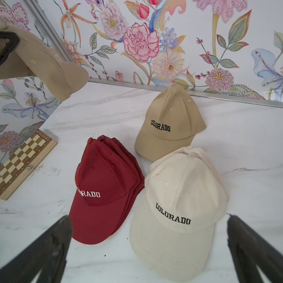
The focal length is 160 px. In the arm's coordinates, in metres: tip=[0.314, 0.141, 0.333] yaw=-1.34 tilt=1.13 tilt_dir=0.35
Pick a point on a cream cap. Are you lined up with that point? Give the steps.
Cream cap: at (175, 203)
Spot straight below the gripper: (184, 254)
Gap right in the picture ≈ -0.004 m
Gap up in the picture ≈ 0.075 m
Picture right, in the arm's axes = (cos(yaw), sin(yaw)) = (cos(-1.34), sin(-1.34)) = (0.229, -0.973)
Picture up, in the arm's axes = (-sin(yaw), cos(yaw)) = (0.973, 0.229)
Move = gap right × picture right + gap up × picture up = -0.004 × (0.229, -0.973) + 0.075 × (0.973, 0.229) = (0.072, 0.021) m
Goal = tip + move = (0.314, 0.141) + (0.072, 0.021) = (0.386, 0.162) m
Distance to move = √(0.072² + 0.021²) = 0.075 m
Lined up (within 0.02 m)? 0.075 ≥ 0.02, so no
